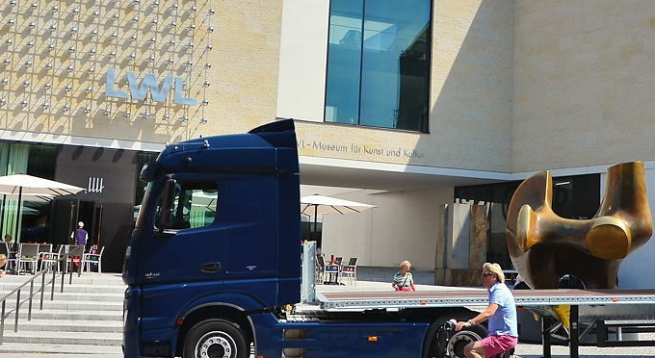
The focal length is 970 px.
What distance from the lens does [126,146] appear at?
96.4ft

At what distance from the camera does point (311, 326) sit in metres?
12.6

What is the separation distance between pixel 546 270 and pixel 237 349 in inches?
315

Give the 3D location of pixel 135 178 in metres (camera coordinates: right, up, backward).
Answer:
(-5.68, 0.03, -29.84)

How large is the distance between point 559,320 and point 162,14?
19.8 metres

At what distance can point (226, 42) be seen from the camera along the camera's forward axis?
99.5ft

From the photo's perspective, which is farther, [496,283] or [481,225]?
[481,225]

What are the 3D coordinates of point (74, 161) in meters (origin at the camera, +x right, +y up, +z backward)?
(-7.28, 0.54, -29.26)

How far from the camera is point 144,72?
1166 inches

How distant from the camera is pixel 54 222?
2875 centimetres

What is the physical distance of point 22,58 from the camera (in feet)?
94.0

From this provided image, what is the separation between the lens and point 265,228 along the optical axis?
42.2 feet

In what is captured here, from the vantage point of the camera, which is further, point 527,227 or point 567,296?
point 527,227

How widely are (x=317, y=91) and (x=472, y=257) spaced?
286 inches

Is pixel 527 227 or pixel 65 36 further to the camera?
pixel 65 36

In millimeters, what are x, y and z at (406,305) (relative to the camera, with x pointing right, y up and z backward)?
(1012, -1626, -12562)

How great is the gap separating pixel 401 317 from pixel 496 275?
3.36 m

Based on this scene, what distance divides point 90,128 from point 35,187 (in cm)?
526

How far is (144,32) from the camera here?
2968 centimetres

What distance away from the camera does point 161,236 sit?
12.8 meters

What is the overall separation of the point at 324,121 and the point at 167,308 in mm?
19183

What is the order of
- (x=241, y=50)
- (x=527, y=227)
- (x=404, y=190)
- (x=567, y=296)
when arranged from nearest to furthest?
(x=567, y=296) < (x=527, y=227) < (x=241, y=50) < (x=404, y=190)

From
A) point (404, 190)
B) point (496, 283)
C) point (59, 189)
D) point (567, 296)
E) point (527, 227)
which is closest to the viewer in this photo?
point (496, 283)
